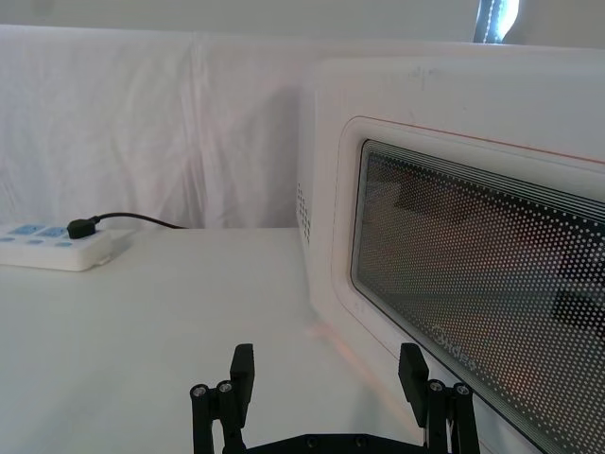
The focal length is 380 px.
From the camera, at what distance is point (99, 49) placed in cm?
57.5

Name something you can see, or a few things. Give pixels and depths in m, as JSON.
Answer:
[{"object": "white power strip", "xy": [57, 248], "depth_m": 0.469}]

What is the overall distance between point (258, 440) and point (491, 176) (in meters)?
0.224

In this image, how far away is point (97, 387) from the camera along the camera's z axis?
0.296 metres

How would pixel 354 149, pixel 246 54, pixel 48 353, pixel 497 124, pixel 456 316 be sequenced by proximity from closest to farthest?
1. pixel 497 124
2. pixel 456 316
3. pixel 354 149
4. pixel 48 353
5. pixel 246 54

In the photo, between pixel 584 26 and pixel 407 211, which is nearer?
pixel 407 211

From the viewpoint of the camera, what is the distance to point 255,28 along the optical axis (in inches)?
30.64

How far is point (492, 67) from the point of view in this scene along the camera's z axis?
0.581ft

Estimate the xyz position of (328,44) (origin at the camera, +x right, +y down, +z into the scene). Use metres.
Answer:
(0.037, -0.295, 0.605)

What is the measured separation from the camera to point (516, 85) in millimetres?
165

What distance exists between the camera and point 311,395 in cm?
29.4

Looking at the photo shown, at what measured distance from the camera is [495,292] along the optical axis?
0.648ft

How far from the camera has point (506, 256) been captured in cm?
19.0

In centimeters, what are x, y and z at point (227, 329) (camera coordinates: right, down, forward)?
(-7.8, 10.2, 37.2)

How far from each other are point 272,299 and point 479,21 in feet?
2.638

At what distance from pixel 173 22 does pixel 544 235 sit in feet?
2.630

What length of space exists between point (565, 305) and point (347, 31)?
79.0 cm
